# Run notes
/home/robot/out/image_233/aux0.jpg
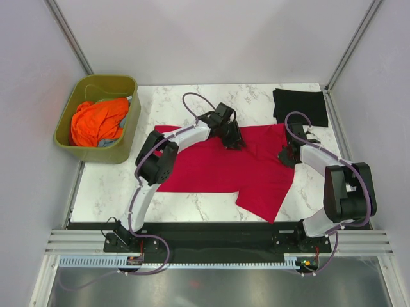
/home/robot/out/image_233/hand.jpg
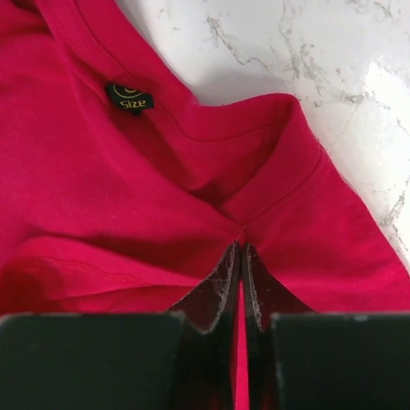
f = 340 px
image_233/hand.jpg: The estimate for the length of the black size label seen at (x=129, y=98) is 1.9 cm.
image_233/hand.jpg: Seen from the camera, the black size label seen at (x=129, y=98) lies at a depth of 13.2 cm.
